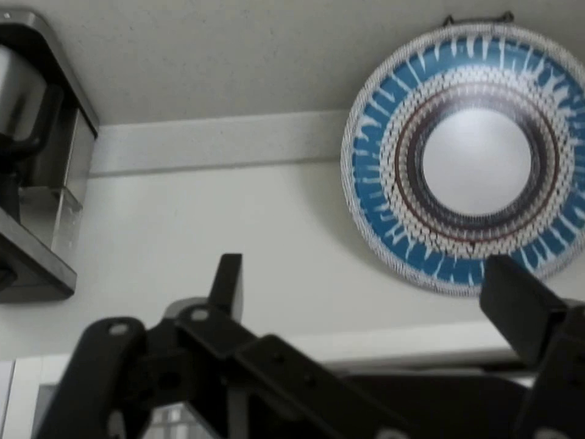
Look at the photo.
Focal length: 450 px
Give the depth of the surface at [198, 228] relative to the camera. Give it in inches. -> 29.8 inches
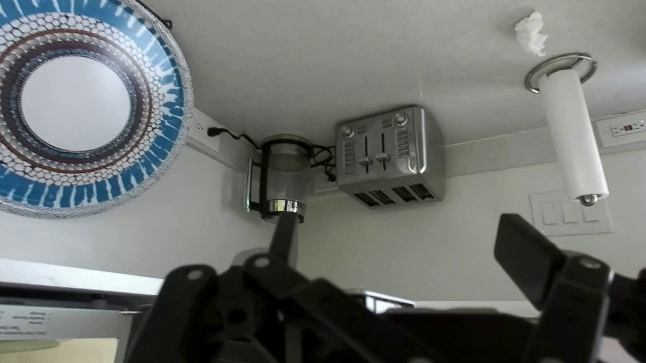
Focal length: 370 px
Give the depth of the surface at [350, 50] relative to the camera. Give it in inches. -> 31.4 inches
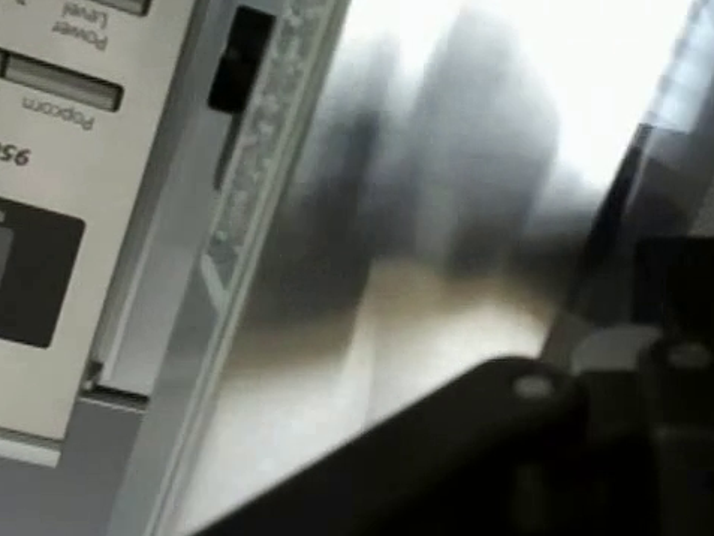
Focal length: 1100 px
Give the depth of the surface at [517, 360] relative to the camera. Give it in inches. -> 4.8 inches
